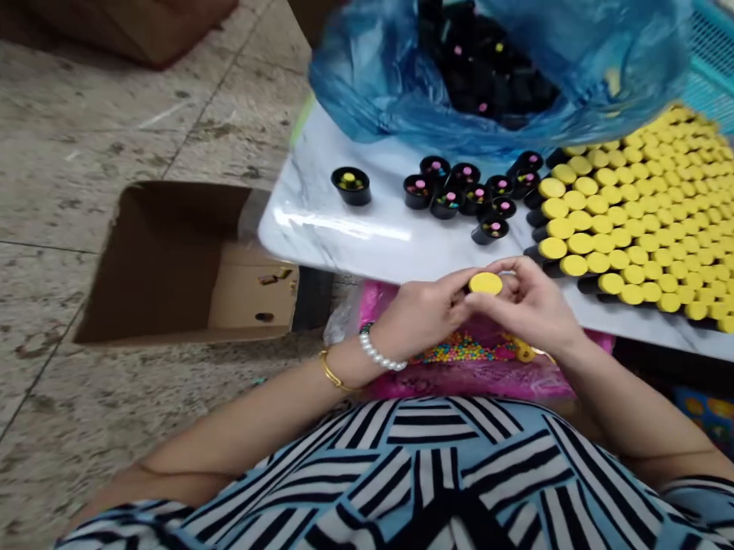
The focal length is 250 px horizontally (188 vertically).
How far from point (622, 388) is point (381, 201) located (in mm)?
343

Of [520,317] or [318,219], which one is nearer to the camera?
[520,317]

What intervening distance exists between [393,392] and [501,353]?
0.185 m

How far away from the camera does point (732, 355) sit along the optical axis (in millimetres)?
198

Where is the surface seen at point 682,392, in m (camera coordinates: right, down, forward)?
(0.853, 0.457, 0.425)

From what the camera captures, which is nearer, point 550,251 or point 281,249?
point 550,251

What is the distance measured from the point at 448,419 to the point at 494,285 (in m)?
0.161

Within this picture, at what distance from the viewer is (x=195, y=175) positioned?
1.134m

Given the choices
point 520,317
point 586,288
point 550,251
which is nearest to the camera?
point 520,317

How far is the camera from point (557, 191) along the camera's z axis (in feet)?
0.728

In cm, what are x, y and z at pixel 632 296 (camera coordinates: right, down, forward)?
(29.1, 3.5, 19.4)

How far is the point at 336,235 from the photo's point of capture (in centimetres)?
27.9

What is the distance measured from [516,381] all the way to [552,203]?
12.39 inches

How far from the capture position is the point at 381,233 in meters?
0.275

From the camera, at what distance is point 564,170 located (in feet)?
0.736

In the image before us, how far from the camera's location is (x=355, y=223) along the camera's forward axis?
280 mm

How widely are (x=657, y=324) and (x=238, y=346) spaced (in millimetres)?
1139

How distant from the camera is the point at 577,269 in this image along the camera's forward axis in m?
0.204

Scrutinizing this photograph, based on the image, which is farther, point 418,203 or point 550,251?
point 418,203

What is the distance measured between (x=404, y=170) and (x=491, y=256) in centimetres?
16.4

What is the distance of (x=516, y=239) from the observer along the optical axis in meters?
0.260

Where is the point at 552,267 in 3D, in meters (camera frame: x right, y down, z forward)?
(0.214, -0.012, 0.244)

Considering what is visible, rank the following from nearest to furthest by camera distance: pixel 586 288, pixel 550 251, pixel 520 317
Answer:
pixel 520 317
pixel 550 251
pixel 586 288
